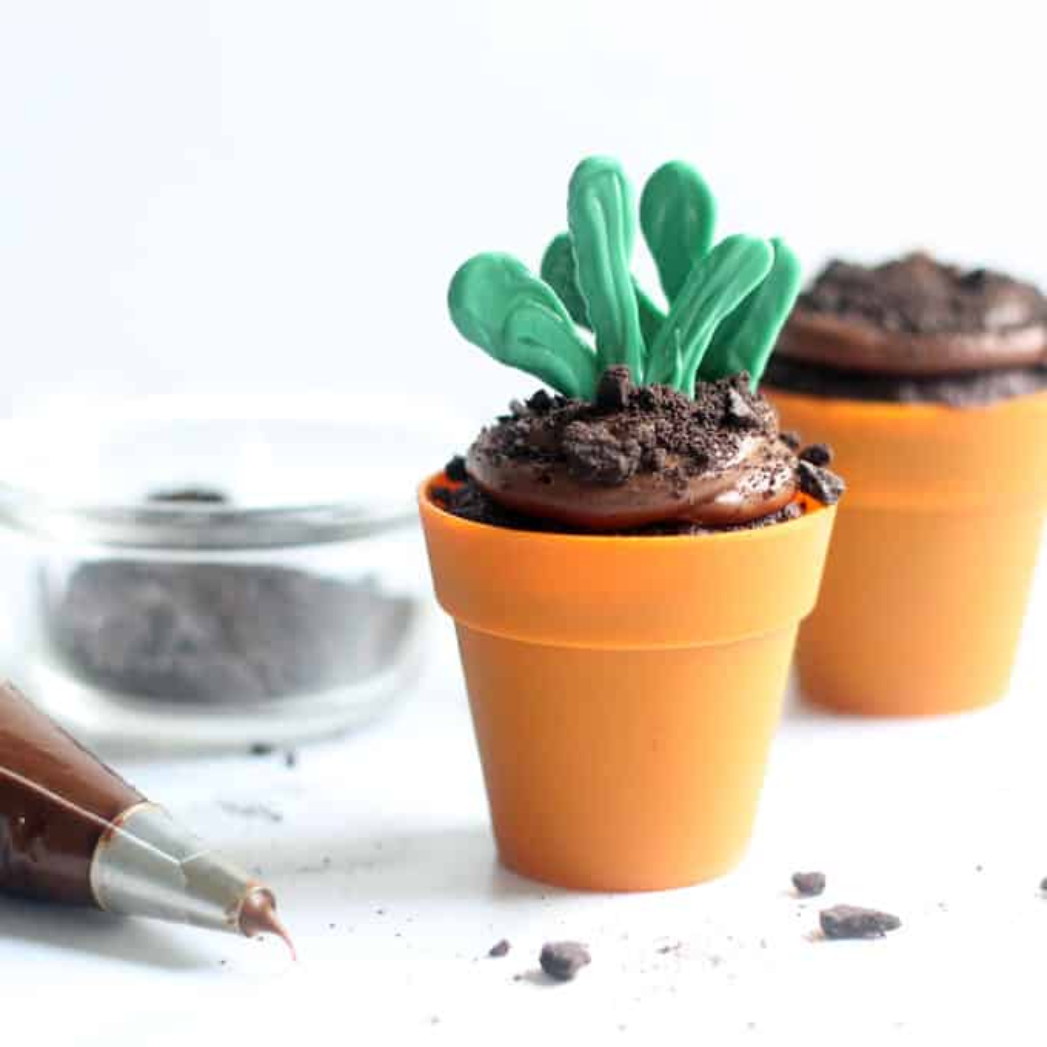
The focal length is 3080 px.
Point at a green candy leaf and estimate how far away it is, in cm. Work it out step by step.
Location: (607, 259)
Edges: (592, 157), (636, 381)
Apparent span = sqrt((636 - 592)^2 + (381 - 157)^2) = 228 px
Actual span: about 3.7 cm
Distance = focal length * actual span / apparent span = 3080 * 3.7 / 228 = 50.0 cm
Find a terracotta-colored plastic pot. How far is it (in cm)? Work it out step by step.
Location: (625, 687)
Edges: (613, 887), (632, 539)
Apparent span = sqrt((632 - 613)^2 + (887 - 539)^2) = 349 px
Actual span: about 5.7 cm
Distance = focal length * actual span / apparent span = 3080 * 5.7 / 349 = 50.3 cm
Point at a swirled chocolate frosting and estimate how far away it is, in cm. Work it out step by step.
Location: (638, 459)
Edges: (465, 459), (838, 490)
Apparent span = sqrt((838 - 465)^2 + (490 - 459)^2) = 374 px
Actual span: about 6.0 cm
Distance = focal length * actual span / apparent span = 3080 * 6.0 / 374 = 49.4 cm
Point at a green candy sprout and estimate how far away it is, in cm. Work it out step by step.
Location: (615, 302)
Edges: (448, 302), (799, 277)
Apparent span = sqrt((799 - 448)^2 + (302 - 277)^2) = 352 px
Actual span: about 5.8 cm
Distance = focal length * actual span / apparent span = 3080 * 5.8 / 352 = 50.8 cm
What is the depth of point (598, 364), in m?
0.513
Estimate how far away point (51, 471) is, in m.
0.624
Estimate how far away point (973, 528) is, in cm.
59.0
